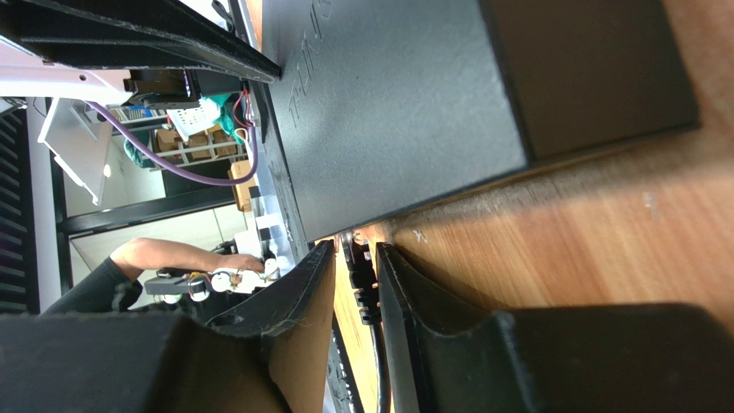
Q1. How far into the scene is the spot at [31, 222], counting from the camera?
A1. Maybe 331 centimeters.

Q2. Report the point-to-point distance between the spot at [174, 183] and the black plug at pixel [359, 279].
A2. Around 518 centimeters, point to point.

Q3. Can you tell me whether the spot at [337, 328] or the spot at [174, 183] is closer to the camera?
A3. The spot at [337, 328] is the nearer one.

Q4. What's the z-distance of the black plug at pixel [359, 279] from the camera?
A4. The camera is 13 centimeters from the black plug at pixel [359, 279].

